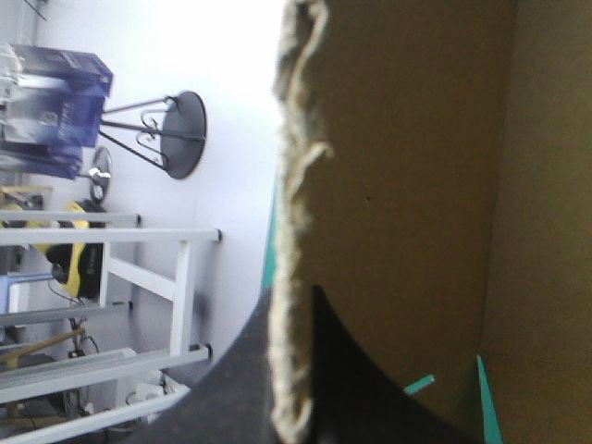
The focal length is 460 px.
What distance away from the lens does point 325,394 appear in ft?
0.23

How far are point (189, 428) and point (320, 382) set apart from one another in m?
0.02

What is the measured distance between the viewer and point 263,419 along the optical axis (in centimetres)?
6.3

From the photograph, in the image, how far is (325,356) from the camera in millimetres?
83

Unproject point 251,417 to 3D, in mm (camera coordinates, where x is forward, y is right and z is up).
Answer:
(64, -6, -30)

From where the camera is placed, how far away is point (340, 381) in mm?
75

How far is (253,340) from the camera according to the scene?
0.291 ft

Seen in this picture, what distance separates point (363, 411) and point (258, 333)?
0.03 meters

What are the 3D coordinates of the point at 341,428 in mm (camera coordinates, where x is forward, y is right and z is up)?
(61, 7, -30)

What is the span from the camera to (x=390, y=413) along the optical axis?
65mm

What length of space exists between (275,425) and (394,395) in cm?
2.0

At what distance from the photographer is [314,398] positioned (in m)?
0.07

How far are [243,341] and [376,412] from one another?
3.1 cm

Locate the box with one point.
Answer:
(294, 185)

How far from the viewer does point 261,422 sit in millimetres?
62
